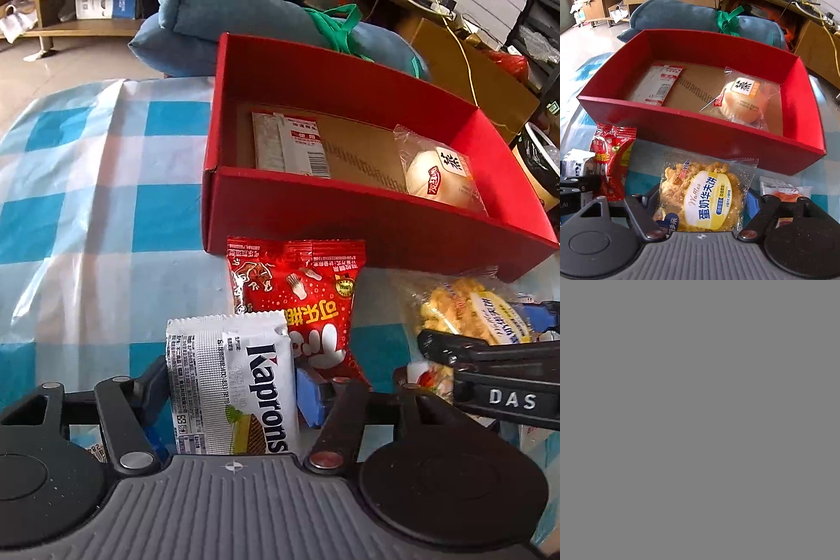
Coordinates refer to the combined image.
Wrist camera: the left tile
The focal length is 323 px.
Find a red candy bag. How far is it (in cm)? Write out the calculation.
Pixel: (299, 302)
Edges: (234, 308), (352, 312)
Apparent size = sqrt((352 - 234)^2 + (312 - 308)^2) = 118 px
Real size: about 5.9 cm
Depth = focal length * real size / apparent size = 323 * 5.9 / 118 = 16.2 cm
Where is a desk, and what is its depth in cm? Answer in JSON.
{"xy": [62, 241], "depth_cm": 18.0}
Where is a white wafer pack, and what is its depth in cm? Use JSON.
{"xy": [230, 384], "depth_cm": 13.0}
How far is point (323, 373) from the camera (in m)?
0.15
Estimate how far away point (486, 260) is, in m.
0.18
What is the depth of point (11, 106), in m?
0.62
